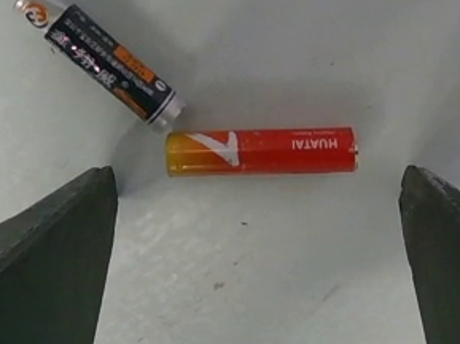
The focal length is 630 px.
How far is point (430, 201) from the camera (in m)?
0.122
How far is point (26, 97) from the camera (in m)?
0.146
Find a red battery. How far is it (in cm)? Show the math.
Location: (323, 150)
Edge pixels: (166, 154), (357, 149)
Size in the image = √((357 - 166)² + (154 - 149)²) = 191 px
True size ≈ 4.3 cm
Depth = focal length × true size / size in the image = 630 × 4.3 / 191 = 14.2 cm
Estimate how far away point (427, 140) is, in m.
0.148
